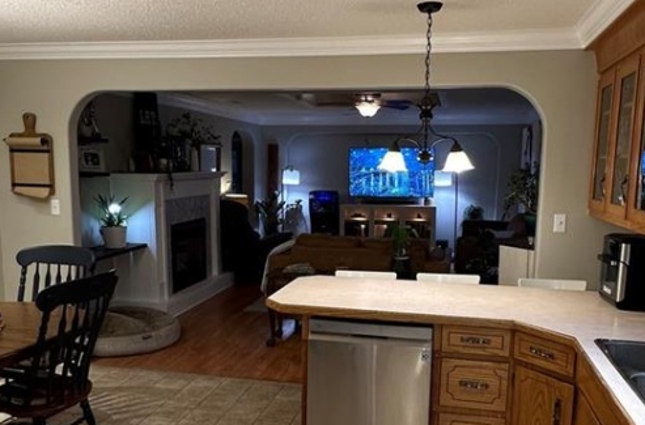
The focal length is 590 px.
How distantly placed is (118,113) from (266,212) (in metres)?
4.45

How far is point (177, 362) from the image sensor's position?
4.67m

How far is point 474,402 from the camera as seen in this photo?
2.68 metres

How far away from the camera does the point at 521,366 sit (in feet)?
8.50

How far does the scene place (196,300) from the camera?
22.2ft

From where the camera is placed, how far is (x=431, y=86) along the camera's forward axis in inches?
152

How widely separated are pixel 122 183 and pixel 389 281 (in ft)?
11.9

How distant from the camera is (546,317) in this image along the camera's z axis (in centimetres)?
267

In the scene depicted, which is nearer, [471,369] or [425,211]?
[471,369]

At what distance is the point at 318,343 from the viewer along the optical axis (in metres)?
2.77

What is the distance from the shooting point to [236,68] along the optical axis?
163 inches

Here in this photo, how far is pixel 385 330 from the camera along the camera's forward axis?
2.71 metres

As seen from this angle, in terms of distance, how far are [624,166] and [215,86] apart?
2686mm

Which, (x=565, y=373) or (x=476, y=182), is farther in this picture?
(x=476, y=182)

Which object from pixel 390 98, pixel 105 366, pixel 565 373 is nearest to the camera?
pixel 565 373

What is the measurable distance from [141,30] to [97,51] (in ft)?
2.10

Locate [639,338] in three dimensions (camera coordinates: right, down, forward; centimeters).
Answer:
(128, 51, 233)

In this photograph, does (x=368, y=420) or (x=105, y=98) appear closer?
(x=368, y=420)

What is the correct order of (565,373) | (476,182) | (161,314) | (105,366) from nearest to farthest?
(565,373) → (105,366) → (161,314) → (476,182)

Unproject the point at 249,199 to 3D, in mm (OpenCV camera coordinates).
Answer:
(-1270, -212, 10273)

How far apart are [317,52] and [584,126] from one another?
1.76m

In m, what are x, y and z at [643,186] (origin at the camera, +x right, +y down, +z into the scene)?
(1.38, -0.11, 2.53)

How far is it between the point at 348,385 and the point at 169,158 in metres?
4.33
